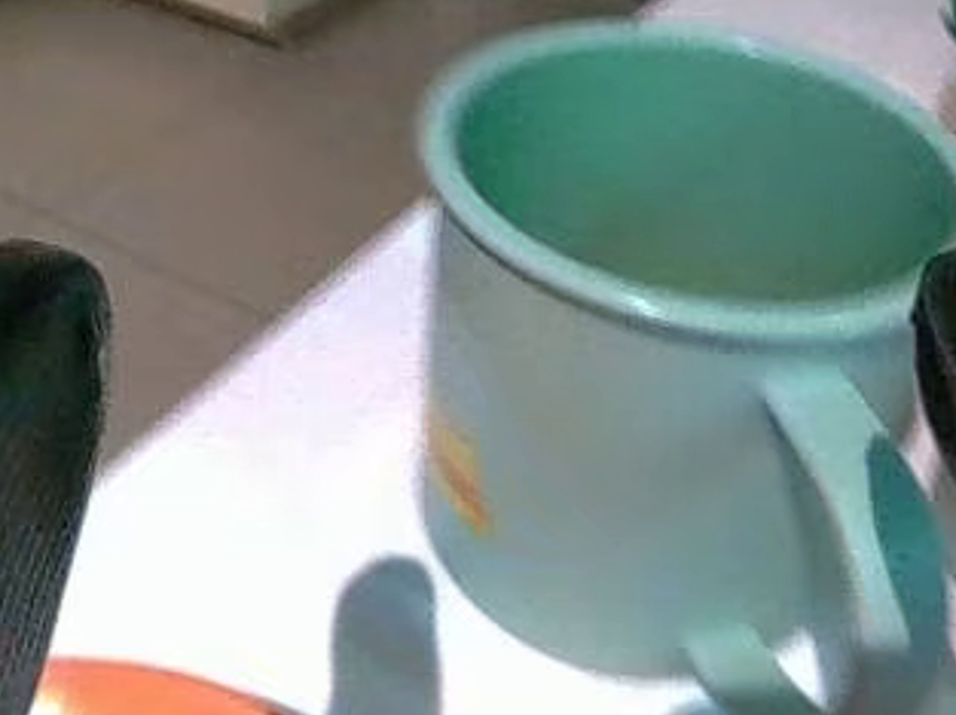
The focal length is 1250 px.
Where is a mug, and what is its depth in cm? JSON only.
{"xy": [691, 221], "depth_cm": 22.1}
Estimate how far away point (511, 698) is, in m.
0.19
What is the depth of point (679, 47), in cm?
21.1
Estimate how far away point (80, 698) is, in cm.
16.7
